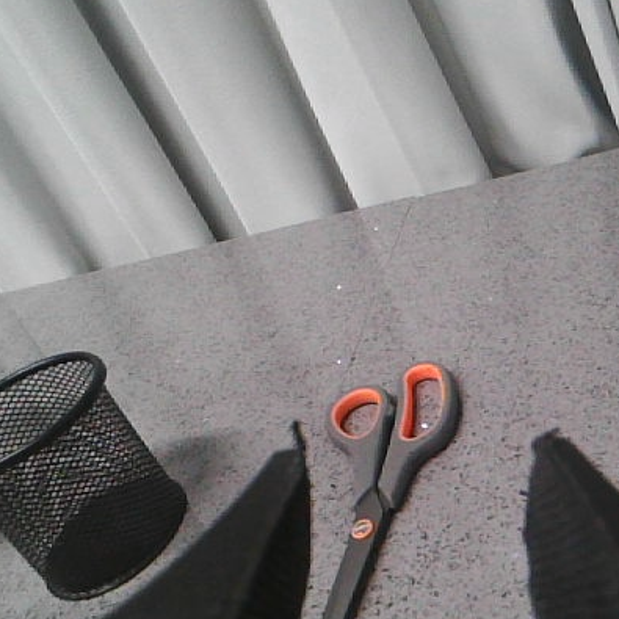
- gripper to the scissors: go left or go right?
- Left.
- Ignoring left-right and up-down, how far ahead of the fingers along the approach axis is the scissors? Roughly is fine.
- 247 millimetres.
